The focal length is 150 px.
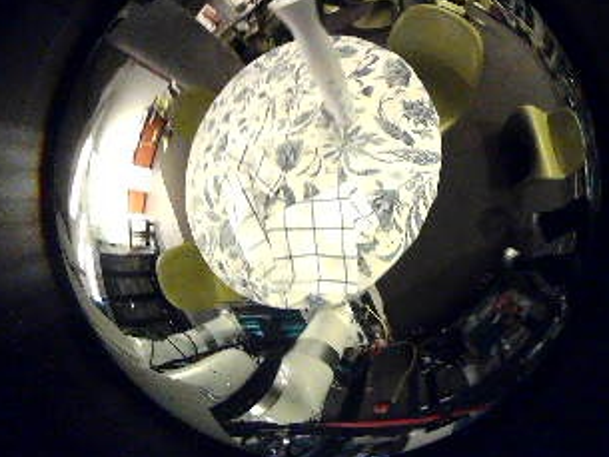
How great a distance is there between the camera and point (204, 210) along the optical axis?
0.495 metres

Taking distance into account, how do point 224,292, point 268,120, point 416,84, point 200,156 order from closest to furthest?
point 416,84 < point 268,120 < point 200,156 < point 224,292

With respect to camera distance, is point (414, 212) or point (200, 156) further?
point (200, 156)

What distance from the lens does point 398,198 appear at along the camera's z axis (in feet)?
0.775

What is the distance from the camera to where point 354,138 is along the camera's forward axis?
25.8cm

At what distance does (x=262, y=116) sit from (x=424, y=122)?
431 millimetres

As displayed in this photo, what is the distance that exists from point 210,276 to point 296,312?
87.4 cm

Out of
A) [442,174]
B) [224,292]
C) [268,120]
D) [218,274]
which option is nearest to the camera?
[268,120]

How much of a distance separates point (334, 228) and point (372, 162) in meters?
0.148

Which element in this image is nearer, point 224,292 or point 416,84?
point 416,84

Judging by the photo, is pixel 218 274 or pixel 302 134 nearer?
pixel 302 134

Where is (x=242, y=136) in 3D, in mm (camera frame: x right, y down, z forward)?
(-205, -272, 400)

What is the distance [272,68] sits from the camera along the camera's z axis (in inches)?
13.42

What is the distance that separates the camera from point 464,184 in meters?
0.636

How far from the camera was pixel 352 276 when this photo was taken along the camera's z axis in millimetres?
284

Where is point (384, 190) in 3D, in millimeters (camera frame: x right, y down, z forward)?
(147, -65, 246)

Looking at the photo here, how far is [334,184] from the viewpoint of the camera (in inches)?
11.31

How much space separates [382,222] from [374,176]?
0.291 ft

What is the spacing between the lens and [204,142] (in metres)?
0.510

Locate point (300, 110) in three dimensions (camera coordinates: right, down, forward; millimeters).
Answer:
(-20, -292, 306)

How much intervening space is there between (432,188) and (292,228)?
279 mm

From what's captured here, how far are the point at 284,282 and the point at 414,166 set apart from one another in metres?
0.328

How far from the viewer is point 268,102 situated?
0.351 metres
